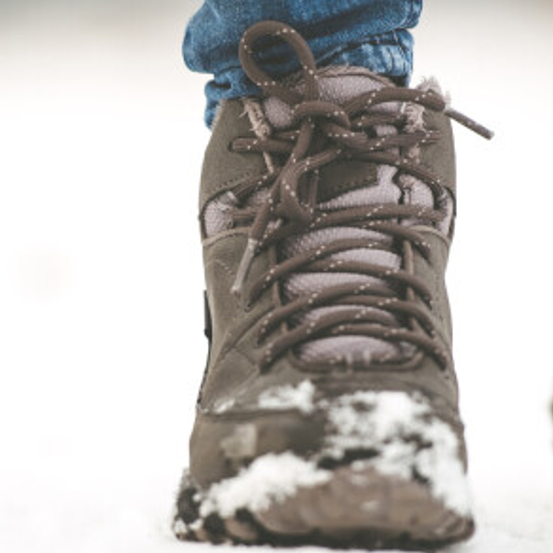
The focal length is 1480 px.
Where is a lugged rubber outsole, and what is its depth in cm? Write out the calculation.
Pixel: (330, 516)
Edges: (175, 519), (470, 516)
Size in pixels = sqrt((470 - 175)^2 + (519 - 516)^2) = 295 px
Actual size ≈ 9.4 cm
Depth = focal length * actual size / size in pixels = 1480 * 9.4 / 295 = 47.2 cm
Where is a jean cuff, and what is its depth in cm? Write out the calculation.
Pixel: (347, 55)
Edges: (205, 91), (411, 50)
Size in pixels = sqrt((411 - 205)^2 + (91 - 50)^2) = 210 px
Actual size ≈ 8.2 cm
Depth = focal length * actual size / size in pixels = 1480 * 8.2 / 210 = 57.8 cm
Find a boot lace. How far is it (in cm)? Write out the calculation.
Pixel: (303, 211)
Edges: (292, 29), (349, 358)
Size in pixels = sqrt((349 - 292)^2 + (358 - 29)^2) = 334 px
Actual size ≈ 12.2 cm
Depth = focal length * actual size / size in pixels = 1480 * 12.2 / 334 = 54.1 cm
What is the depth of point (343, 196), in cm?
55.1
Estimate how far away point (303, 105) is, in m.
0.54
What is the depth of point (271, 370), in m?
0.51
